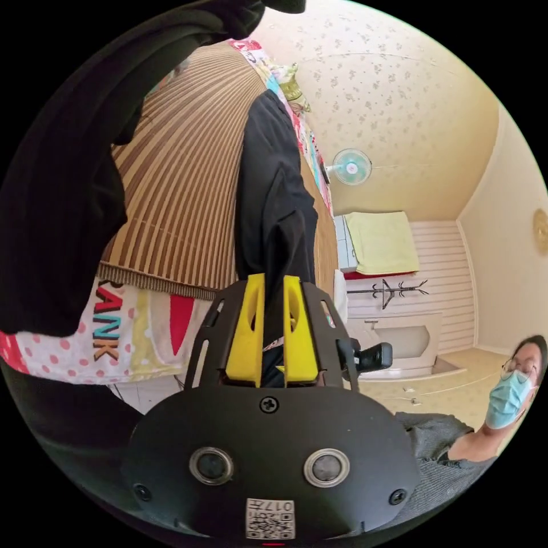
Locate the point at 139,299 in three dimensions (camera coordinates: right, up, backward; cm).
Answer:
(-13.1, -1.8, -12.1)

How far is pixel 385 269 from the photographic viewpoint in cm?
233.0

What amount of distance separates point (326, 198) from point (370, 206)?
1.58m

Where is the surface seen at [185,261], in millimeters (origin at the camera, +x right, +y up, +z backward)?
(-108, 23, -173)

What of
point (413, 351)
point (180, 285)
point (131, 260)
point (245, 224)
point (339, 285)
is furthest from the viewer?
point (413, 351)

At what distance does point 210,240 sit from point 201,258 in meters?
0.03

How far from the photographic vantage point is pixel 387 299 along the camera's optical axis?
243.2 cm

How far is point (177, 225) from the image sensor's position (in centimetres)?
16.2

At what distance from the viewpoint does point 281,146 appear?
1.383ft

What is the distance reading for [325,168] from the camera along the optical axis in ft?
4.91

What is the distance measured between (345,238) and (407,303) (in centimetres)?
162.0

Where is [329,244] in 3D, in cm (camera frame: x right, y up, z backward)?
(40.8, 27.8, -118.5)

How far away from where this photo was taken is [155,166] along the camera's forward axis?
0.416 feet

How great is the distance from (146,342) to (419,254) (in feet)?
12.02

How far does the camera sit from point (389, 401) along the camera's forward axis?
1033 mm

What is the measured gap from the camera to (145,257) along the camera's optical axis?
12.7cm

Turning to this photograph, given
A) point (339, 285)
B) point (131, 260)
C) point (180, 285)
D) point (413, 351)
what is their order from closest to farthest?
1. point (131, 260)
2. point (180, 285)
3. point (339, 285)
4. point (413, 351)

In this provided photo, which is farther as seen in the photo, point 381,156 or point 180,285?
point 381,156

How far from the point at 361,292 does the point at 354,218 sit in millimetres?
1336

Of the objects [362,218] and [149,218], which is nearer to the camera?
[149,218]

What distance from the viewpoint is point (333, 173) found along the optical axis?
1566mm

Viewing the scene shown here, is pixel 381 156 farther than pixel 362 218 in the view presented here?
No

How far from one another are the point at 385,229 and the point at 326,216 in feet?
6.34
